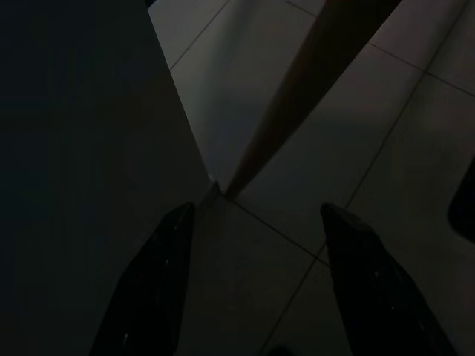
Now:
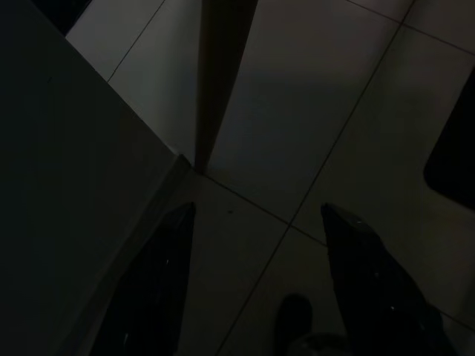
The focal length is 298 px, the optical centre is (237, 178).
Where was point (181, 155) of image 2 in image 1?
[216, 182]
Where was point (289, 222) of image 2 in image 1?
[315, 255]
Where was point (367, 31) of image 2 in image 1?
[393, 76]
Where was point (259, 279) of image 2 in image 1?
[283, 310]
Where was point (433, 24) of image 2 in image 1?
[454, 75]
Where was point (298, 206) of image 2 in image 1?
[325, 240]
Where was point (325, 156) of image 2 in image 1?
[352, 193]
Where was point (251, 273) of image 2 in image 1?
[276, 304]
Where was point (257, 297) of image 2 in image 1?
[281, 329]
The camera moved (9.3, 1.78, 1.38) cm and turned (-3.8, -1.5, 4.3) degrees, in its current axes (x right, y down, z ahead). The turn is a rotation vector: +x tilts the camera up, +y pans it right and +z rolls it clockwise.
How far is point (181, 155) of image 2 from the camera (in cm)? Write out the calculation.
Match in image 1: (216, 182)
Lens distortion: small
With the camera's turn undone = (216, 182) rotated by (3.8, 1.5, -4.3) degrees = (223, 164)
Shift in x = 223 − 181 = 42 px
Pixels from centre = 223 − 237 = -14 px
Depth = (focal length × move right − pixels from centre × move ahead) / shift = (298 × 9.3 − (-14) × 1.38) / 42 = (2771.4 − (-19.32)) / 42 = 2790.72 / 42 = 66.4 cm
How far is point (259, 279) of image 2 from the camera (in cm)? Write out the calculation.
Match in image 1: (283, 310)
Lens distortion: small
With the camera's turn undone = (283, 310) rotated by (3.8, 1.5, -4.3) degrees = (299, 284)
Shift in x = 299 − 259 = 40 px
Pixels from centre = 299 − 237 = 62 px
Depth = (focal length × move right − pixels from centre × move ahead) / shift = (298 × 9.3 − 62 × 1.38) / 40 = (2771.4 − 85.56) / 40 = 2685.84 / 40 = 67.1 cm
